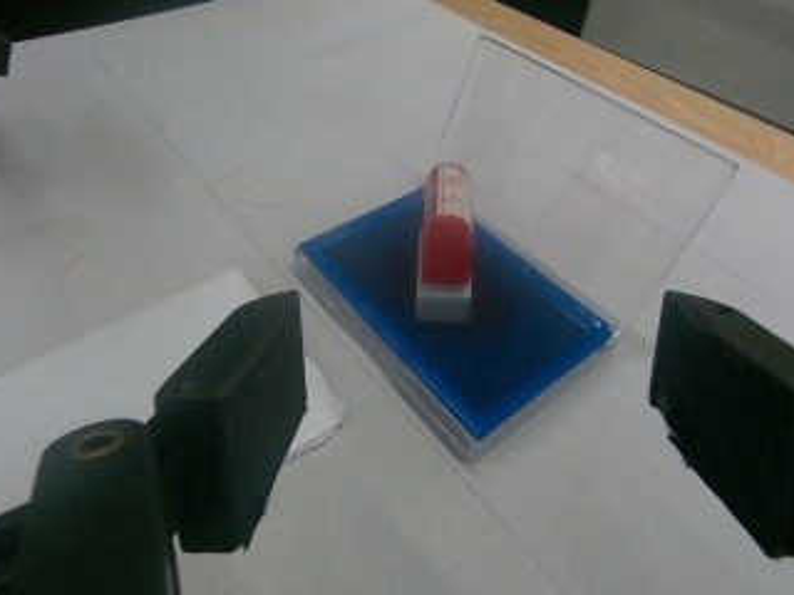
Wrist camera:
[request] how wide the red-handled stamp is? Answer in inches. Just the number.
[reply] 0.8
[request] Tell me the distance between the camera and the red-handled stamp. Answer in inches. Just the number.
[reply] 8.1
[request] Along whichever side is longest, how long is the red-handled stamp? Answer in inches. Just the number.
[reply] 2.6
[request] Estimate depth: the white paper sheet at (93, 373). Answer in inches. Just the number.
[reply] 9.1
